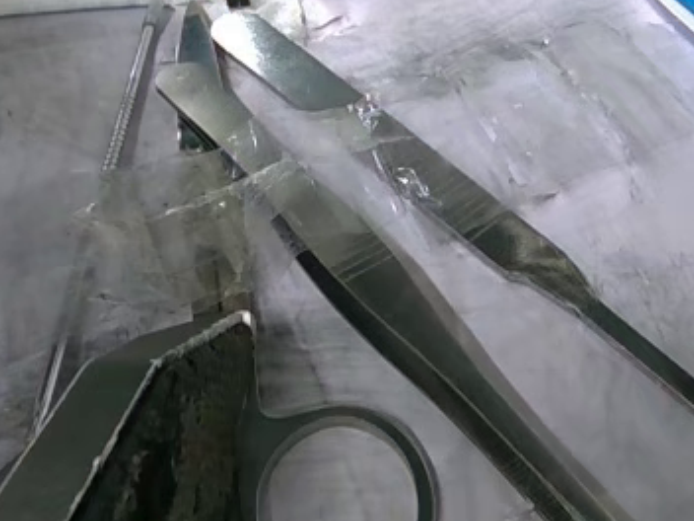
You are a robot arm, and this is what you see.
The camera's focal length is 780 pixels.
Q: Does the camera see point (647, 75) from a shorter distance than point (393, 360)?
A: no
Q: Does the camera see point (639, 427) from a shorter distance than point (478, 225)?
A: yes
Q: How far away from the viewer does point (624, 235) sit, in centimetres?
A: 11.7 centimetres
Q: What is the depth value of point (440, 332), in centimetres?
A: 11.0 centimetres
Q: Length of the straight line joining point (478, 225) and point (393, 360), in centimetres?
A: 2.7 centimetres
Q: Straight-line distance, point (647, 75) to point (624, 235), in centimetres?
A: 3.9 centimetres
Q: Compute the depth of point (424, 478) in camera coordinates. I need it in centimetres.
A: 9.8 centimetres
